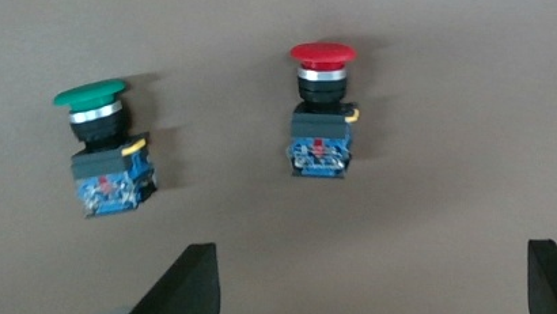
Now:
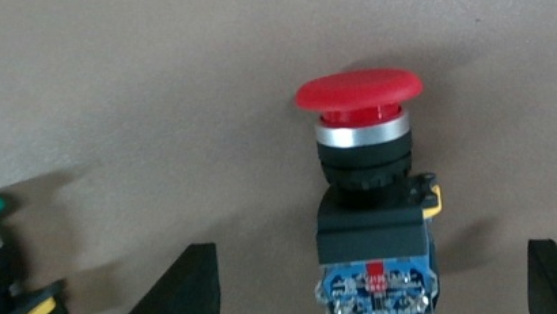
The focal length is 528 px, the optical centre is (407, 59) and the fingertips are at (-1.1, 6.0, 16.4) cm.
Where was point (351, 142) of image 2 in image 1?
[315, 78]
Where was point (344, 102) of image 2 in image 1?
[314, 58]
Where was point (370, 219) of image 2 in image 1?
[319, 118]
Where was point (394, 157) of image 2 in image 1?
[336, 88]
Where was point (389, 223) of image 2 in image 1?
[328, 121]
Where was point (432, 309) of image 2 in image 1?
[345, 168]
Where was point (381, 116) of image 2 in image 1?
[332, 67]
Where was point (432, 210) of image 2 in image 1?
[351, 118]
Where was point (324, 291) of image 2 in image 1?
[290, 151]
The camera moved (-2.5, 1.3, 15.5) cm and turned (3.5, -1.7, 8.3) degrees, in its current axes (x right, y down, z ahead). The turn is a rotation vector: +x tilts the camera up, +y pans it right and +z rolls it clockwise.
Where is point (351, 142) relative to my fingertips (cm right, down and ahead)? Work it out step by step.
Same point in image 1: (315, 78)
Lens distortion: small, but the point shifts too little to triangulate reliably
Estimated depth ~ 15.7 cm
Right of the camera = (x - centre x) * depth / focal length = (351 - 407) * 15.7 / 528 = -1.7 cm
Down from the camera = (y - centre y) * depth / focal length = (142 - 59) * 15.7 / 528 = 2.5 cm
Offset = (right, down, depth) - fingertips = (-1.7, 2.5, 15.7) - (-1.1, 6.0, 16.4) = (-0.6, -3.5, -0.7) cm
Between the fingers? no
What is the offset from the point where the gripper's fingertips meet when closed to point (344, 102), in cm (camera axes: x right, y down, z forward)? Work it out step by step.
Same point in image 1: (314, 58)
Lens distortion: small, but the point shifts too little to triangulate reliably
Estimated depth ~ 15.5 cm
Right of the camera = (x - centre x) * depth / focal length = (344 - 407) * 15.5 / 528 = -1.8 cm
Down from the camera = (y - centre y) * depth / focal length = (102 - 59) * 15.5 / 528 = 1.3 cm
Offset = (right, down, depth) - fingertips = (-1.8, 1.3, 15.5) - (-1.1, 6.0, 16.4) = (-0.7, -4.7, -0.9) cm
Between the fingers? no
